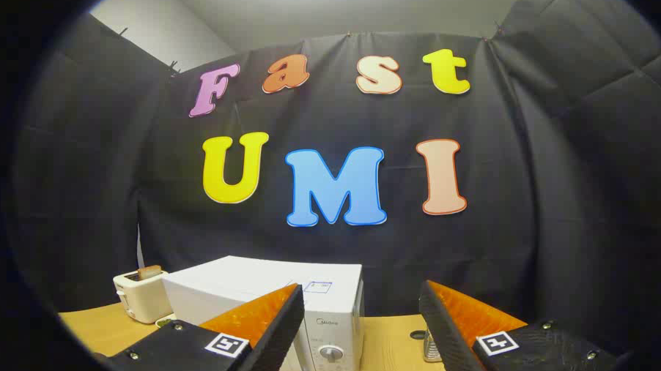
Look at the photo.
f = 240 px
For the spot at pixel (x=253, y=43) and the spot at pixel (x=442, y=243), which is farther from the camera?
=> The spot at pixel (x=253, y=43).
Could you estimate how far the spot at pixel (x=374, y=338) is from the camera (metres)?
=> 0.523m.
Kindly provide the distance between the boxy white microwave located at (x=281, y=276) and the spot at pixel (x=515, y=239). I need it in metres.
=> 0.704m.
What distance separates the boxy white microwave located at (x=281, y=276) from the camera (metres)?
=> 0.485m.
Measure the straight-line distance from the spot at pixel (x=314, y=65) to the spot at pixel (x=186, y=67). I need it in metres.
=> 1.393m.
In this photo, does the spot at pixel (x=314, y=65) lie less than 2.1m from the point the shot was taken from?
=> Yes.
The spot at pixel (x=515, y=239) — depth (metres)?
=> 0.580m.
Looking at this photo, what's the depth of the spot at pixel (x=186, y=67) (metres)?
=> 1.492m.
